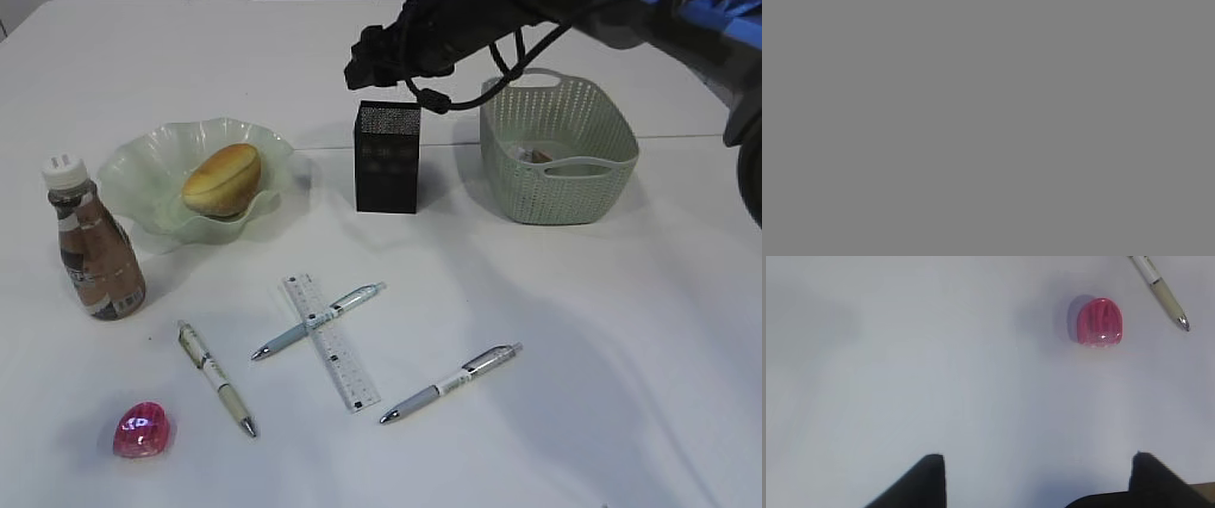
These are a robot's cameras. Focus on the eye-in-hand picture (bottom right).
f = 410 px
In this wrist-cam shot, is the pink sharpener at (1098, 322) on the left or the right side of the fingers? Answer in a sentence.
The lateral correction needed for the pink sharpener at (1098, 322) is to the right.
